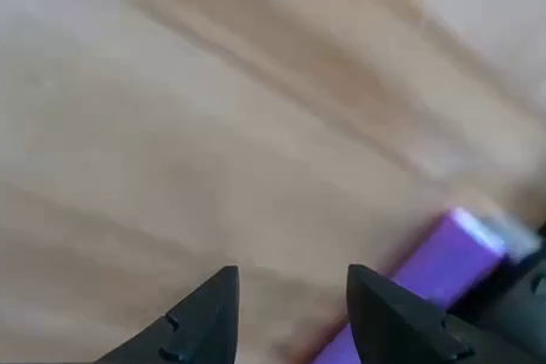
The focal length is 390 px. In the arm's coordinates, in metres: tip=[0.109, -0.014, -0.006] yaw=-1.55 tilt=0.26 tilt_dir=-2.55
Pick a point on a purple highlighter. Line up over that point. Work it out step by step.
Purple highlighter: at (458, 255)
Spot straight below the gripper: (288, 252)
Gap right in the image ≈ 0.052 m
Gap up in the image ≈ 0.000 m
Image right, in the arm's axes = (cos(yaw), sin(yaw)) = (cos(-1.55), sin(-1.55)) = (0.021, -1.000)
Image up, in the arm's axes = (-sin(yaw), cos(yaw)) = (1.000, 0.021)
Move = gap right × image right + gap up × image up = 0.052 × (0.021, -1.000) + 0.000 × (1.000, 0.021) = (0.001, -0.052) m
Target = tip + move = (0.109, -0.014) + (0.001, -0.052) = (0.110, -0.066) m
Distance to move = √(0.001² + (-0.052)²) = 0.052 m
Lined up to begin with (within 0.02 m)? 0.052 ≥ 0.02, so no
